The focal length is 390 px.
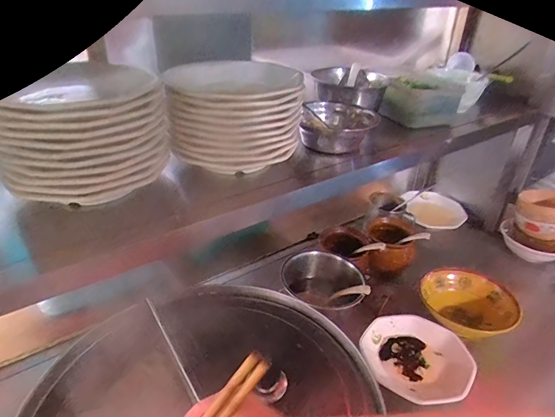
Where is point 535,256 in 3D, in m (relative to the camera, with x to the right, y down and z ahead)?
(0.592, 0.109, 0.899)

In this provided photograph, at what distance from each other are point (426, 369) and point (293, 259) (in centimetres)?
29.6

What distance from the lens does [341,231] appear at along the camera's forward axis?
2.794 feet

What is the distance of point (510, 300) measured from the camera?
72.6 centimetres

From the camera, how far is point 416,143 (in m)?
0.776

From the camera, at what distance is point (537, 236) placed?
2.885 ft

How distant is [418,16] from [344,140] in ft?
2.289

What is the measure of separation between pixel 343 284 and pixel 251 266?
8.79 inches

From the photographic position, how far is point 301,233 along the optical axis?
111.3 centimetres

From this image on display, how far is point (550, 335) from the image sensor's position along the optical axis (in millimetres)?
768

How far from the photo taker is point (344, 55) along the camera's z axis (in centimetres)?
96.6

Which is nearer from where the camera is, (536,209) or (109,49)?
(536,209)

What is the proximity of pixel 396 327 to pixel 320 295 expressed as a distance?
0.502 ft

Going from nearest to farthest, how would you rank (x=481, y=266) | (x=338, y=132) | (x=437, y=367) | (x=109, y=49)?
1. (x=338, y=132)
2. (x=437, y=367)
3. (x=481, y=266)
4. (x=109, y=49)

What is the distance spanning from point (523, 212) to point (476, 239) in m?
0.120

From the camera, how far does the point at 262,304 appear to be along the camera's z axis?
26.64 inches

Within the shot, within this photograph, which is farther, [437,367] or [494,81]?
[494,81]

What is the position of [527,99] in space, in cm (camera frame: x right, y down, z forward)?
(49.2, -21.4, 77.1)

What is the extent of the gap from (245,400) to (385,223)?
65.8 cm

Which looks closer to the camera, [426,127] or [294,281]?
[426,127]

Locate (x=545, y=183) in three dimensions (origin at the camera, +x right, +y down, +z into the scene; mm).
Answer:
(795, -73, 1163)

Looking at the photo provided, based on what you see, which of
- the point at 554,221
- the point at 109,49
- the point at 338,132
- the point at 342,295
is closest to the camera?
the point at 338,132

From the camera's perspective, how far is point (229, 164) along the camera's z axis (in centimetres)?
50.0
